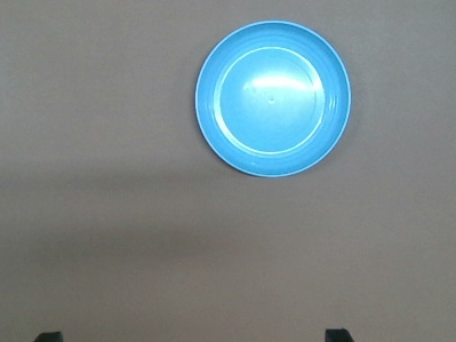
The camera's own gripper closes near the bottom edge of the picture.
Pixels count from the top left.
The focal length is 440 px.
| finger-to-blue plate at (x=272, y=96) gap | 0.450 m. |
